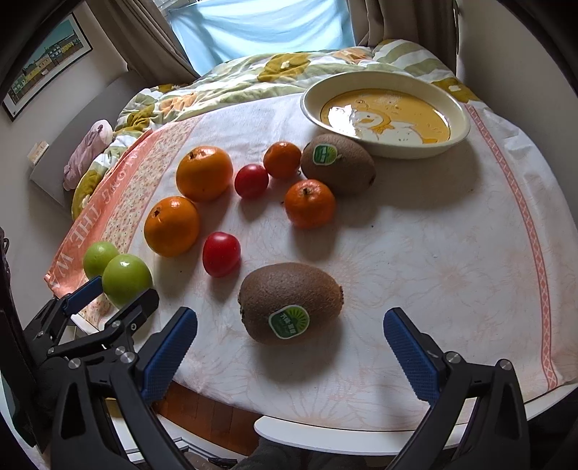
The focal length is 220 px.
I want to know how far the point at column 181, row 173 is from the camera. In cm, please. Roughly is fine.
Roughly 19 centimetres
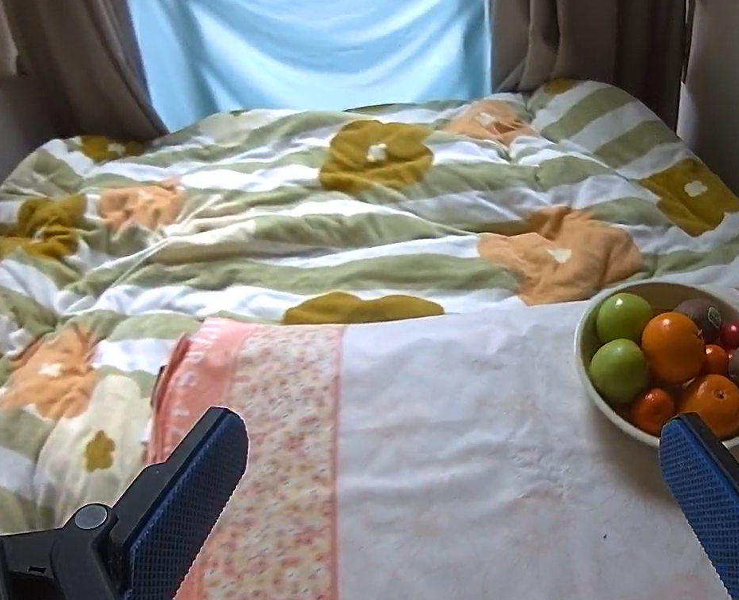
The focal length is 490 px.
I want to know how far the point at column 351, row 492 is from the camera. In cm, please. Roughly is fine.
Roughly 37 centimetres
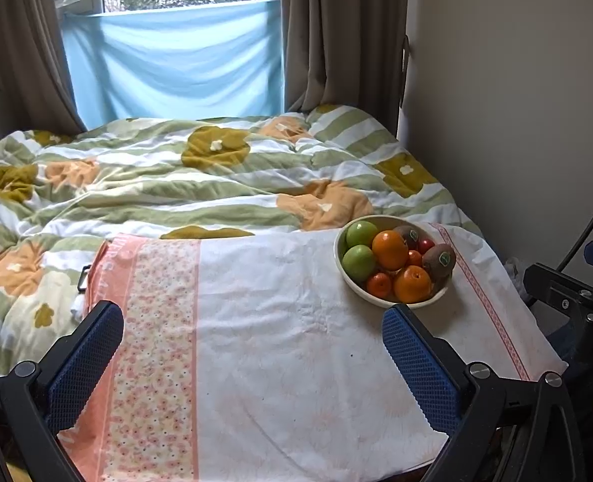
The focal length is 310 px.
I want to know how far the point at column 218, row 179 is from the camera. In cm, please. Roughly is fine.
Roughly 94 centimetres
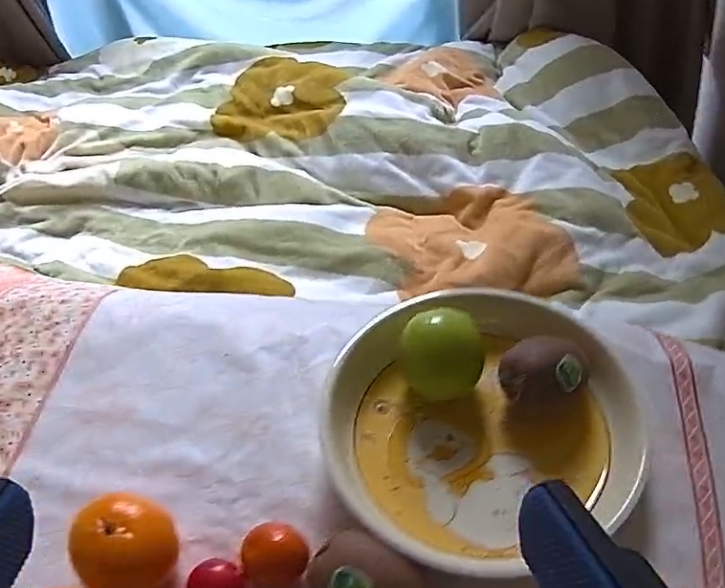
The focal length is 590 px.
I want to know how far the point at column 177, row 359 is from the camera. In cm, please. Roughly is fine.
Roughly 40 centimetres
